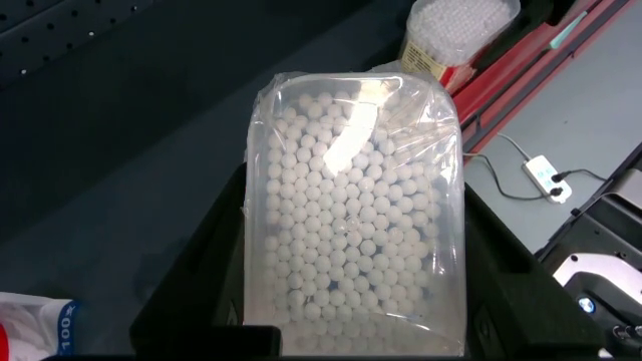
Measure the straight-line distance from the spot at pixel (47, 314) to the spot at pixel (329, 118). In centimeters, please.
Around 23.7 centimeters.

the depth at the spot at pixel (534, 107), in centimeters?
Around 135.9 centimeters.

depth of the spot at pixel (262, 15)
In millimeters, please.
Around 371 millimeters.

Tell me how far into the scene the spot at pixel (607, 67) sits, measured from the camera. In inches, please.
Around 56.4 inches.

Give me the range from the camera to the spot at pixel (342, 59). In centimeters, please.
Around 34.5 centimeters.

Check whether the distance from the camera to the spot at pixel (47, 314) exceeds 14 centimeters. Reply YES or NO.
YES.

